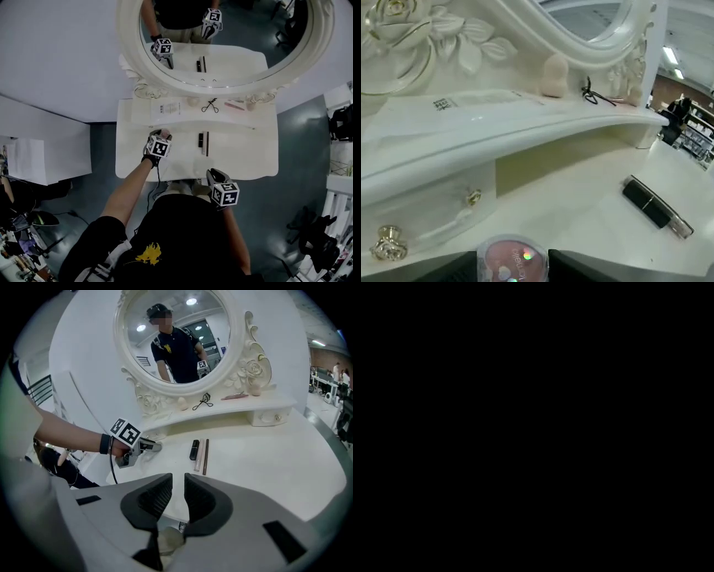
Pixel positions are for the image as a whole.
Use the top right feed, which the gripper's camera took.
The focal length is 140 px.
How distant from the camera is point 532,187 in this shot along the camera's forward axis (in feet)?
0.563

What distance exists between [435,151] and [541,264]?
0.382 feet

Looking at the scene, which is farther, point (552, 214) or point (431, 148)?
point (552, 214)

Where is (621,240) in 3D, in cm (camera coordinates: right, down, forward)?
(9.6, 9.9, 12.5)

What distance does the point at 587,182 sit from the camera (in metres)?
0.202

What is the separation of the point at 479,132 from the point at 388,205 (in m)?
0.070

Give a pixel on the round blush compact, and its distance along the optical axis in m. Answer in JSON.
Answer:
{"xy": [511, 276], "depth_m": 0.069}

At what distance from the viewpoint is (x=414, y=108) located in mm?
99

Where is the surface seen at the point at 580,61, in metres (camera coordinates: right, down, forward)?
(0.075, -0.139, 0.249)

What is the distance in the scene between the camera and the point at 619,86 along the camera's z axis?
38.8cm

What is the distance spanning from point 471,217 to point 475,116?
0.084 metres

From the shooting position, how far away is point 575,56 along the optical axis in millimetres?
237

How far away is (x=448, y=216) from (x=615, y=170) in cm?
25.9

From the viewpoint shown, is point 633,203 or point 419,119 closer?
point 419,119

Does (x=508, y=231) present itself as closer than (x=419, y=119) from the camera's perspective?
No

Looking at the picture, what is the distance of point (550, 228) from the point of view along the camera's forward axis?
126 mm

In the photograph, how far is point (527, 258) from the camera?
88mm

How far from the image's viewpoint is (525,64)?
205mm

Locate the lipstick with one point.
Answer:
[651, 203]
